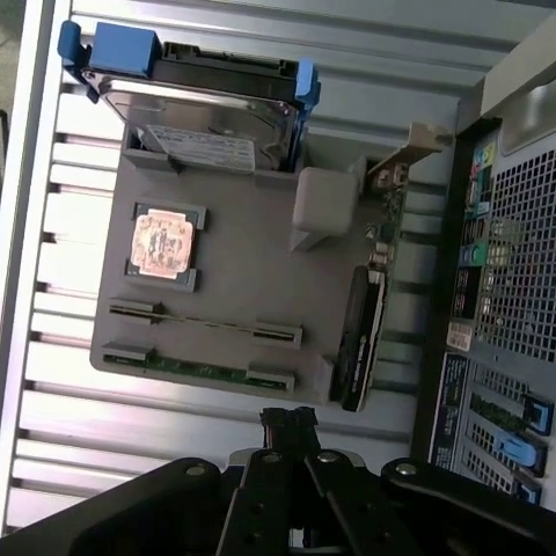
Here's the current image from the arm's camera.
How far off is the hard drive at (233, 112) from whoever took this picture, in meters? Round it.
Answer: About 0.22 m
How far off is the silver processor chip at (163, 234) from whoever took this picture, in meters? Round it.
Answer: About 0.34 m
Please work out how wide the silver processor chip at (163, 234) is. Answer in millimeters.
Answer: About 45 mm
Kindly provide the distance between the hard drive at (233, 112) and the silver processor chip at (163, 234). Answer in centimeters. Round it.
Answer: About 14 cm
